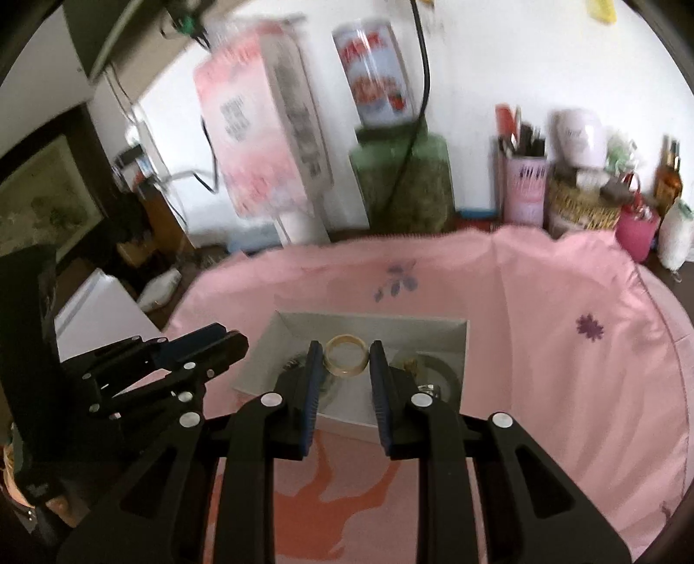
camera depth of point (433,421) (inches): 2.5
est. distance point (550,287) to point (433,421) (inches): 10.2
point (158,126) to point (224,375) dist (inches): 21.6
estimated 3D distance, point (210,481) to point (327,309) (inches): 10.2
